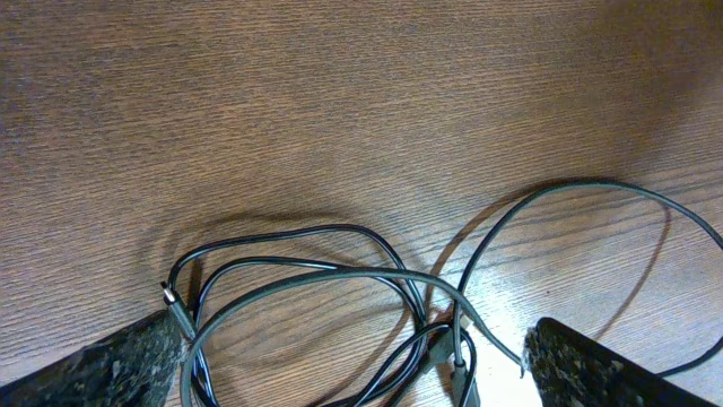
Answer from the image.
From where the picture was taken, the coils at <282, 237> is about 0.17 meters away.
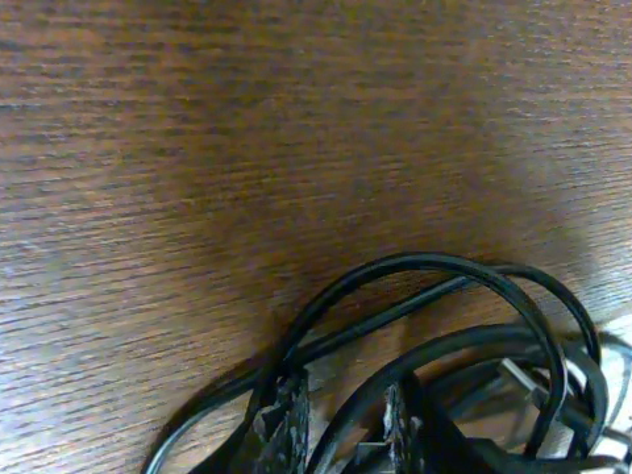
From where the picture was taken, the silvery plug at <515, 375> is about 0.12 meters away.
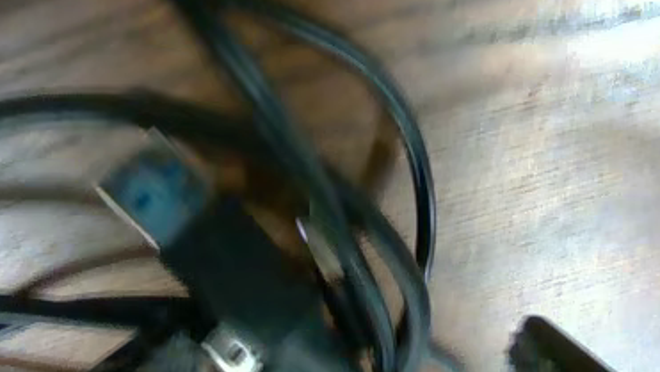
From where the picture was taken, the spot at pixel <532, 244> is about 0.12 meters away.
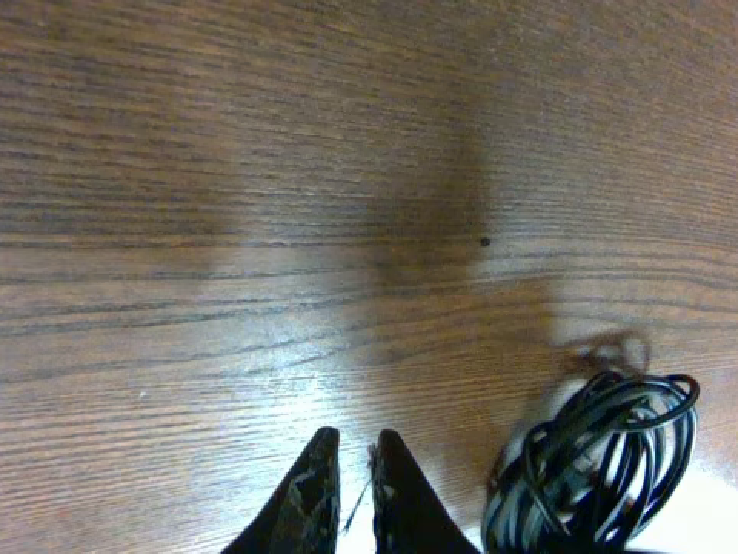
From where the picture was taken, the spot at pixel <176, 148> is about 0.09 meters away.
